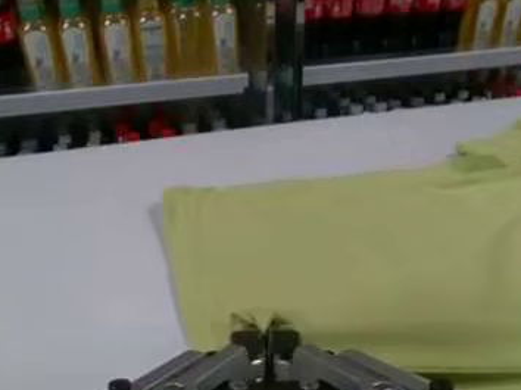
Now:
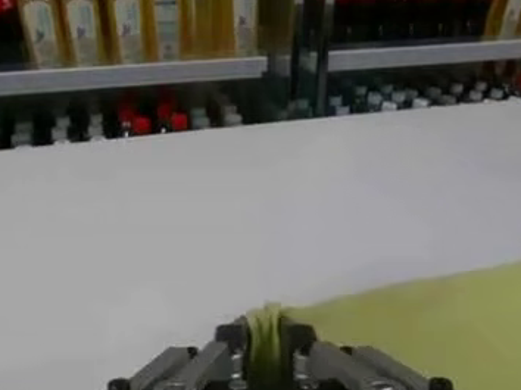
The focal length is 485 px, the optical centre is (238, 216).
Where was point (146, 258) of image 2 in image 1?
[88, 238]
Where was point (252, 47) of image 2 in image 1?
[234, 66]
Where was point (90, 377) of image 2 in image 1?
[27, 319]
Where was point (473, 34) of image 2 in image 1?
[446, 46]
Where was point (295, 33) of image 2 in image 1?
[268, 50]
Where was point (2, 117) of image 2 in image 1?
[9, 136]
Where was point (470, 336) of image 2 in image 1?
[330, 290]
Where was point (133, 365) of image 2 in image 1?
[60, 312]
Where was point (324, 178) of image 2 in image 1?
[252, 175]
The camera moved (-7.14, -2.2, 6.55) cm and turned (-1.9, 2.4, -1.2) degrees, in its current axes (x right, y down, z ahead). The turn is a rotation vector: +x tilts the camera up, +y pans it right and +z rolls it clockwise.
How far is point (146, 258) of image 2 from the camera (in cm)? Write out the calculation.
In image 1: (88, 238)
Lens distortion: small
Without the rotation = (88, 238) rotated by (1.9, -2.4, 1.2) degrees = (65, 219)
Disparity in x = 65 - 146 = -81 px
Pixels from centre = 65 - 238 = -173 px
Depth = (focal length * move right - pixels from centre * move ahead) / disparity = (485 * (-7.14) - (-173) * 6.55) / (-81) = (-3462.9 - (-1133.15)) / (-81) = -2329.75 / (-81) = 28.8 cm
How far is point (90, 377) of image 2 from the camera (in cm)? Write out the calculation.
In image 1: (27, 319)
Lens distortion: small
Without the rotation = (27, 319) rotated by (1.9, -2.4, 1.2) degrees = (2, 299)
Disparity in x = 2 - 90 = -88 px
Pixels from centre = 2 - 238 = -236 px
Depth = (focal length * move right - pixels from centre * move ahead) / disparity = (485 * (-7.14) - (-236) * 6.55) / (-88) = (-3462.9 - (-1545.8)) / (-88) = -1917.1 / (-88) = 21.8 cm
